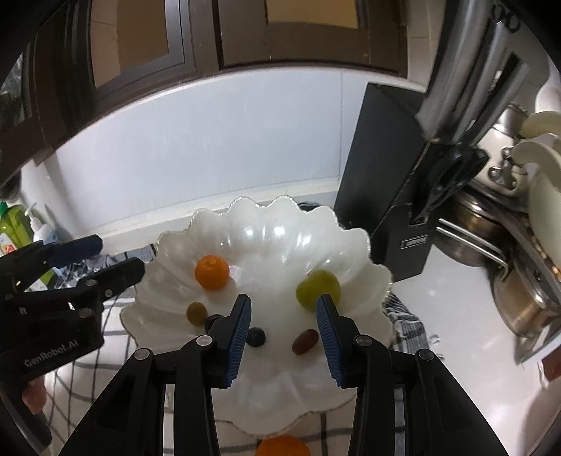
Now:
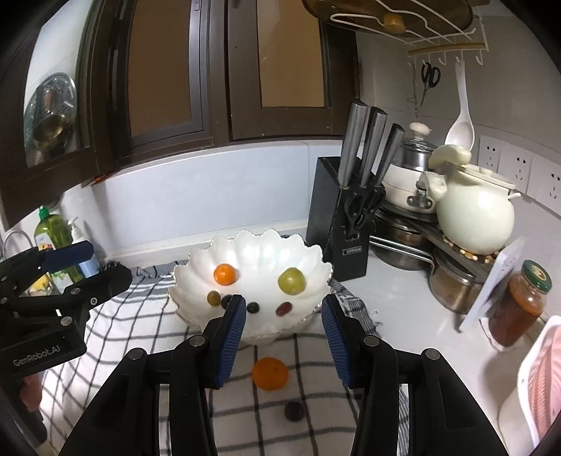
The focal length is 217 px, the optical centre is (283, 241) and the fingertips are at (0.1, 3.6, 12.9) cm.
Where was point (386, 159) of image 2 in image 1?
[496, 108]
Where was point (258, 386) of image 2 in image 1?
out of view
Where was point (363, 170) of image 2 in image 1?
[459, 117]
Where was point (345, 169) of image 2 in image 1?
[438, 110]
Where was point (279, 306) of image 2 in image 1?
[299, 336]
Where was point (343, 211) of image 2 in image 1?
[420, 181]
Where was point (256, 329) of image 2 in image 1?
[261, 377]
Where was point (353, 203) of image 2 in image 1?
[447, 173]
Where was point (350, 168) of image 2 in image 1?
[445, 110]
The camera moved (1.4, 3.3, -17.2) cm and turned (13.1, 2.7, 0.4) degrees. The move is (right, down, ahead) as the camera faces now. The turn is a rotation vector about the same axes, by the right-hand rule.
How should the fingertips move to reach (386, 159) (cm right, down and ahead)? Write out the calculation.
Match in image 1: (496, 108)
Lens distortion: too large to triangulate
Depth ~ 28.1 cm
Right of the camera ~ 15.4 cm
Down from the camera ~ -12.2 cm
From the fingertips = (right, down, depth) - fingertips = (15.4, -12.2, 28.1) - (0.1, 3.6, 12.9) = (15.3, -15.8, 15.2) cm
Would closing now pinch that exact spot? no
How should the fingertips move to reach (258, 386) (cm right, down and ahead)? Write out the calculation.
Match in image 1: out of view, so can't triangulate
Depth ~ 23.1 cm
Right of the camera ~ -3.3 cm
Down from the camera ~ 18.5 cm
From the fingertips = (right, down, depth) - fingertips = (-3.3, 18.5, 23.1) - (0.1, 3.6, 12.9) = (-3.4, 14.9, 10.2) cm
Would closing now pinch that exact spot? no
